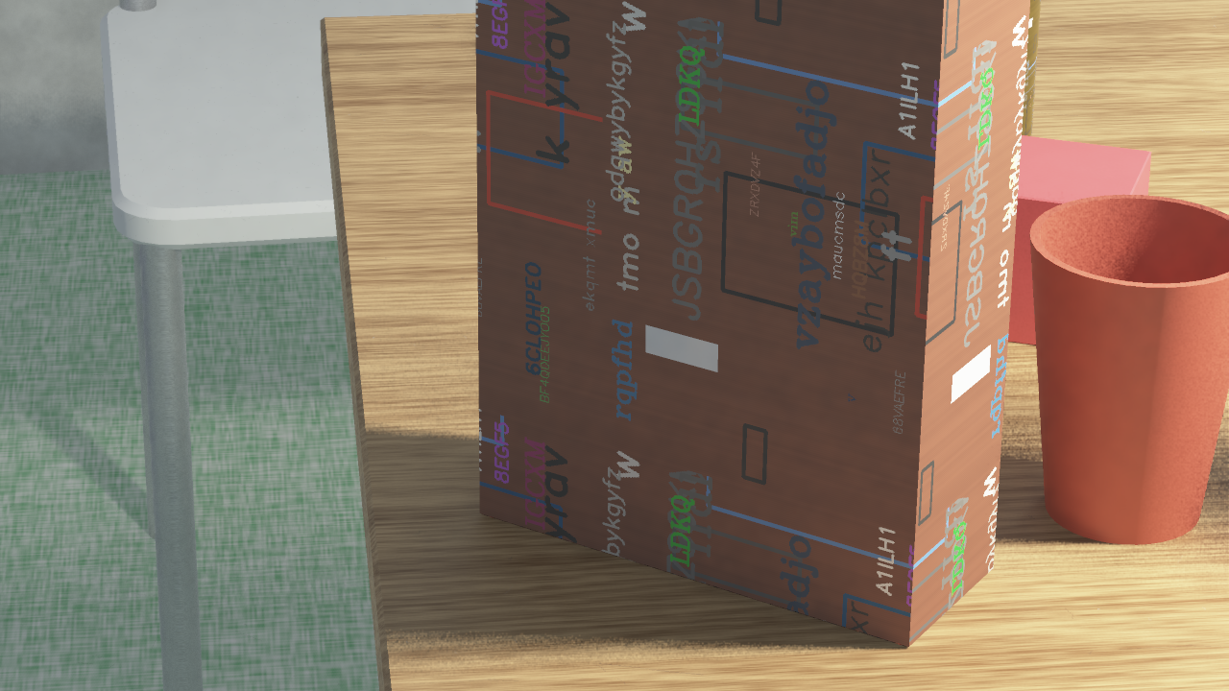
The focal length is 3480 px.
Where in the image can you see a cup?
(1130,362)

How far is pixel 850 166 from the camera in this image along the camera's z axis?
1.012 meters

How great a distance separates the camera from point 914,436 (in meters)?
1.036

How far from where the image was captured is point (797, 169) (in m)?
1.023

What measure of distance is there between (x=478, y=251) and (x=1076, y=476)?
0.206m

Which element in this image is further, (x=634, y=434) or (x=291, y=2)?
(x=291, y=2)

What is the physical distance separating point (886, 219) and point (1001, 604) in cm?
14.9

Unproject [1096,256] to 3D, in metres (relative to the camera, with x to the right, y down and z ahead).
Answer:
(0.159, -0.029, 1.143)

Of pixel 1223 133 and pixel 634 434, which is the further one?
pixel 1223 133

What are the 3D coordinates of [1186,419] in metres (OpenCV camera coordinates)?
(0.182, 0.024, 1.105)

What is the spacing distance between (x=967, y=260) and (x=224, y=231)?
1335mm

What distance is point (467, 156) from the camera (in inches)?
55.71

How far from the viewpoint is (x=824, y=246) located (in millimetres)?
1028

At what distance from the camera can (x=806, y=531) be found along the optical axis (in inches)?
42.16

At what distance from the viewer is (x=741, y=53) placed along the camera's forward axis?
1018 millimetres

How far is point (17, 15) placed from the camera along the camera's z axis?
11.352ft

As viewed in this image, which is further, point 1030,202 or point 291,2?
point 291,2

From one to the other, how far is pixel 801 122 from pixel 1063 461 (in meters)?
0.175
